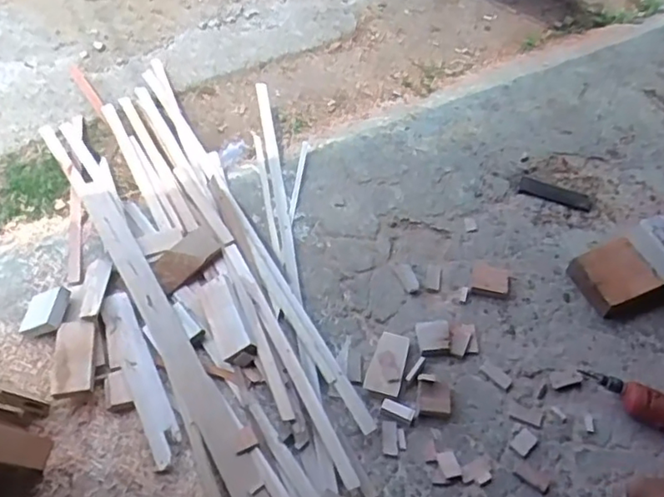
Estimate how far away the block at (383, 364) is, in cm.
141.8
